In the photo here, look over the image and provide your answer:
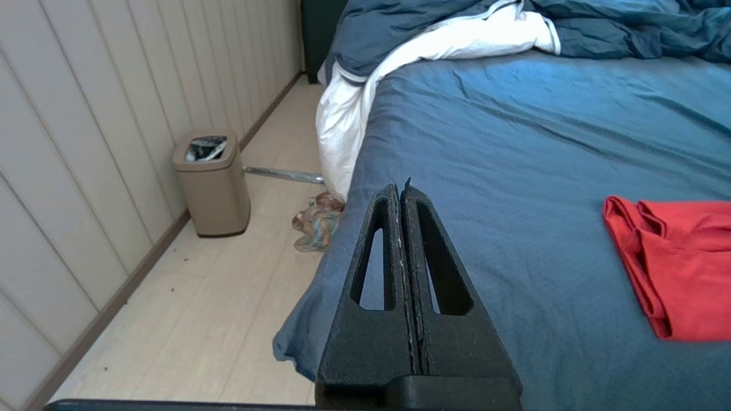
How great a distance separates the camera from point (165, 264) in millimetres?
1280

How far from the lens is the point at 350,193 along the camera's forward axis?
1.920 feet

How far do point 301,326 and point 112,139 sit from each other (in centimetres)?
92.2

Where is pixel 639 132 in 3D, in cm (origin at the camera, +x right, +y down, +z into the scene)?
(50.1, -14.3, 67.2)

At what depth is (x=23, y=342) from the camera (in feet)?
2.989

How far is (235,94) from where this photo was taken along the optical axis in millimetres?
1636

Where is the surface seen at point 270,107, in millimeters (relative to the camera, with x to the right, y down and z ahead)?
(-504, -560, 2013)

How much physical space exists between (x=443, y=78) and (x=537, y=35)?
39.6 cm

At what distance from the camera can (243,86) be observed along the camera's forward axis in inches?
67.13

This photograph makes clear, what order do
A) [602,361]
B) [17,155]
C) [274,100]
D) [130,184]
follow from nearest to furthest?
[602,361] → [17,155] → [130,184] → [274,100]

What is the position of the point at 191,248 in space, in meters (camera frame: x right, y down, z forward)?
(-0.612, 0.130, 1.328)

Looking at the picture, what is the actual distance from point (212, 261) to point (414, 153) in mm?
958

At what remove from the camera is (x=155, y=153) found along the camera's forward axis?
1216 millimetres

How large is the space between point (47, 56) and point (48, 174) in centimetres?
27.1

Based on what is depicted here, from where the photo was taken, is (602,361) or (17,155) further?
(17,155)

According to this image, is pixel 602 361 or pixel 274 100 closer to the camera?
pixel 602 361

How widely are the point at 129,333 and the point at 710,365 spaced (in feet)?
4.220

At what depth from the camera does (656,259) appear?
40.3 cm

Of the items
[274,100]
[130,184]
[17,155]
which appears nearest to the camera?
[17,155]

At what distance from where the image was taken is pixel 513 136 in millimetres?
643

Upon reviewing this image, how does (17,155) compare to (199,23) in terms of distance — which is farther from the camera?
(199,23)

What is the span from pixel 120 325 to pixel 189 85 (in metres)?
0.826

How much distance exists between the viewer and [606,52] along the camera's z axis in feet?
3.308
